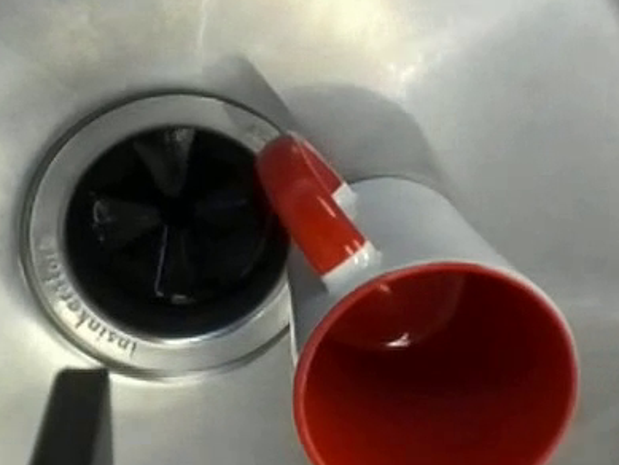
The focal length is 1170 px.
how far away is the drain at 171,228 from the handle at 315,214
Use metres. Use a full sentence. The actual distance between the handle at 315,214 and the drain at 171,228 is close to 0.113 m.
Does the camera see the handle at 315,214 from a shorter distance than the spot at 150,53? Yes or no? Yes
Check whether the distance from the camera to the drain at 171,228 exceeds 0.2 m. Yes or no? Yes
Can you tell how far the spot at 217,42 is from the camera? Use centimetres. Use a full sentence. The camera sees the spot at 217,42 at a depth of 41.7 cm.
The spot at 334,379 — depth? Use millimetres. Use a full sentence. In camera coordinates, the spot at 334,379 has a depth of 419 mm.
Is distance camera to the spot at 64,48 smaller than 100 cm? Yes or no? Yes
